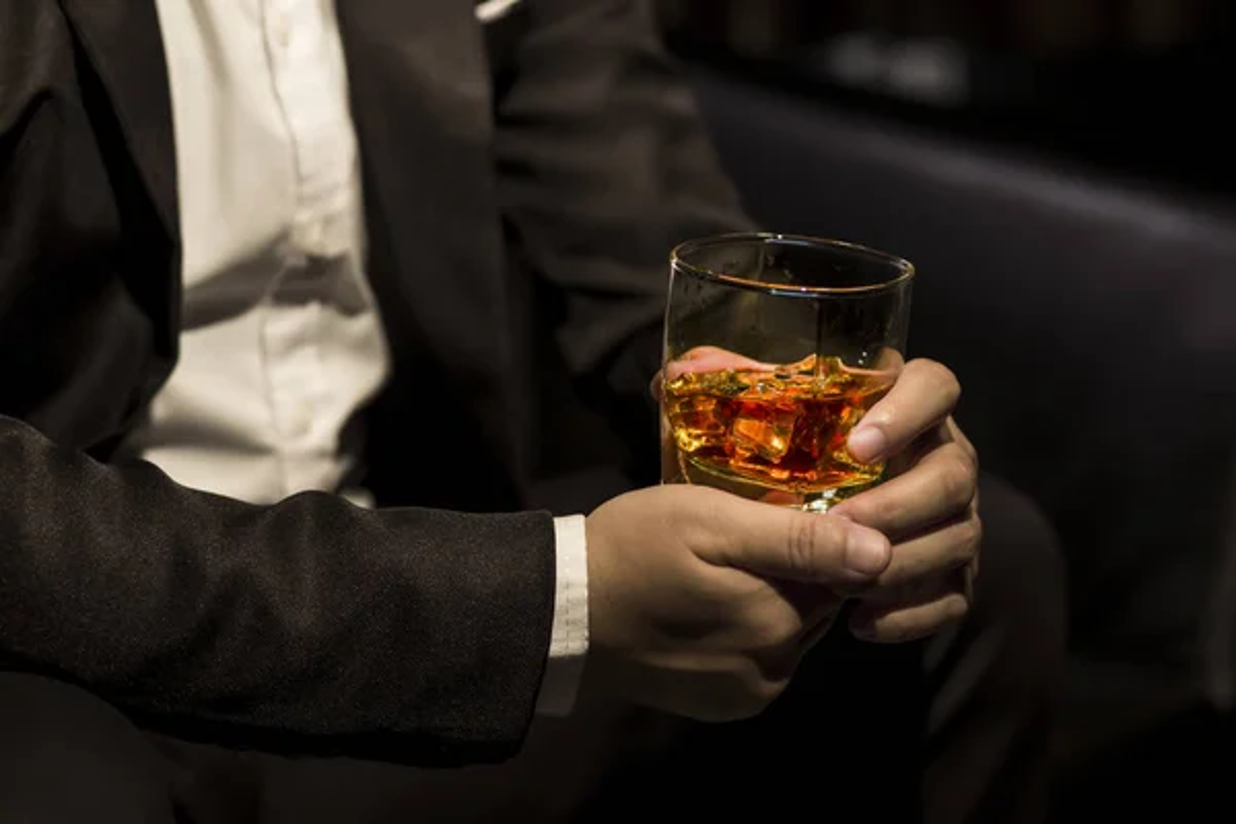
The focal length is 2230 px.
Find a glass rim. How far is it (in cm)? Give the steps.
Position in the image: (790, 239)
Edges: (670, 256), (913, 272)
Size in pixels = √((913 − 670)² + (272 − 256)²) = 244 px
True size ≈ 8.4 cm
Depth = focal length × true size / size in pixels = 2230 × 8.4 / 244 = 76.8 cm
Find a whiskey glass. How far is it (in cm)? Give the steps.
Position in the image: (777, 363)
Edges: (734, 491), (822, 239)
Size in pixels = √((822 − 734)² + (491 − 239)²) = 267 px
True size ≈ 8.9 cm
Depth = focal length × true size / size in pixels = 2230 × 8.9 / 267 = 74.3 cm
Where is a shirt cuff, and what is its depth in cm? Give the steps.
Position in the image: (567, 619)
Edges: (559, 713), (575, 516)
Size in pixels = √((575 − 559)² + (713 − 516)²) = 198 px
True size ≈ 6.8 cm
Depth = focal length × true size / size in pixels = 2230 × 6.8 / 198 = 76.6 cm
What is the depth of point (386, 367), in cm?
91.8
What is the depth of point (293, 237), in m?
0.877
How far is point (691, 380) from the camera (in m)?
0.758
